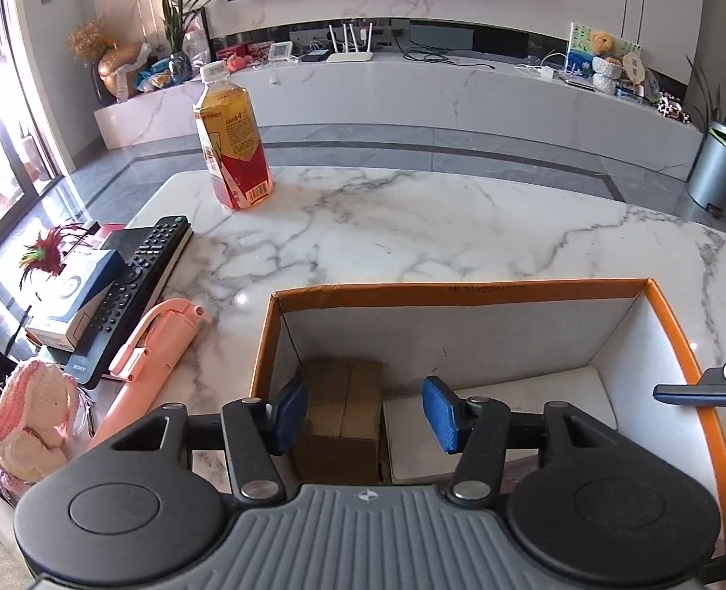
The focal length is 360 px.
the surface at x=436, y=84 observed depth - 132.3 cm
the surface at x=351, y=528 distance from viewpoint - 4.9 cm
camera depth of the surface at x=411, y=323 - 18.7 cm
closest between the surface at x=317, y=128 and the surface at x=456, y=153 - the surface at x=456, y=153
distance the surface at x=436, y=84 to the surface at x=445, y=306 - 148.3 cm
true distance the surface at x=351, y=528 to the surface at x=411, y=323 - 14.2 cm
